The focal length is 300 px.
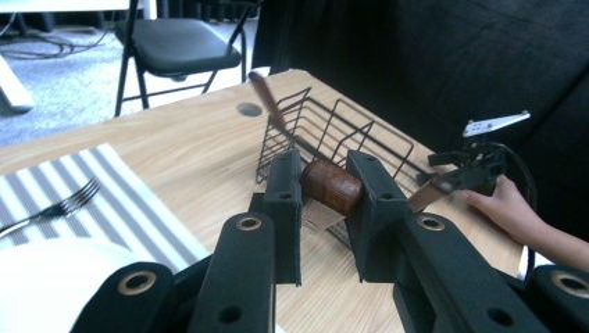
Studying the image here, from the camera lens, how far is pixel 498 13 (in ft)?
3.629

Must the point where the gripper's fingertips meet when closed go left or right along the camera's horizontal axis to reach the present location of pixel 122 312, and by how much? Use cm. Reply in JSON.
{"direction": "left", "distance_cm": 3.8}

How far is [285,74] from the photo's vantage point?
28.91 inches

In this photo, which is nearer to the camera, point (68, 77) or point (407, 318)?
point (407, 318)

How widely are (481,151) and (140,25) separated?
119.0 centimetres

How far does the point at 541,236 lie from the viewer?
45.4cm

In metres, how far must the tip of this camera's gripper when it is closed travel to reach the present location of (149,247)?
0.294

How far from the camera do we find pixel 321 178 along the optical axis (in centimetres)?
9.2

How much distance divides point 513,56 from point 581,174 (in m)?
0.500

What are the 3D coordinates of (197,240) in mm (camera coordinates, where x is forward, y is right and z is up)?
(357, -115, -88)

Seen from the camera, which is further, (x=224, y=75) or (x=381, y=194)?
(x=224, y=75)

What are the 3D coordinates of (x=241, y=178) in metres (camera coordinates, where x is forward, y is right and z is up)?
(0.449, -0.080, -0.017)

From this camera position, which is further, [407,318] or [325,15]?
[325,15]

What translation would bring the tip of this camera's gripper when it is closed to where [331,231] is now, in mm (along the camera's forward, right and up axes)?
(297, 40, -80)

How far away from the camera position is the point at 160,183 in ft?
1.325

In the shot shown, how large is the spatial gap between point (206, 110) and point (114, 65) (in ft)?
4.798

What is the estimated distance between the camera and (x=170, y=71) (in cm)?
100.2

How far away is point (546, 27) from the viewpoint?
1.027m

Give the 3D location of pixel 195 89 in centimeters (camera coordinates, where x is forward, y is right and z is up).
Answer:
(159.3, -52.6, 41.0)

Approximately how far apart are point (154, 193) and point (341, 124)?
387mm

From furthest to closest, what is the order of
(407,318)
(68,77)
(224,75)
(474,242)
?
(224,75)
(68,77)
(474,242)
(407,318)

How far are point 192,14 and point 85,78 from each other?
1061 mm

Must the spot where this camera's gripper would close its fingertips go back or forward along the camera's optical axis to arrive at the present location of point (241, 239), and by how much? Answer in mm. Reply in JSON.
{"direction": "back", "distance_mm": 48}

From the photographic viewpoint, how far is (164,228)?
14.09 inches

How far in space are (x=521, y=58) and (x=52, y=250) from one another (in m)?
1.423

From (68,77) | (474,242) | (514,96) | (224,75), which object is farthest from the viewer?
(224,75)

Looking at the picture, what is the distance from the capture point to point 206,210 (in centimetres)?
39.1
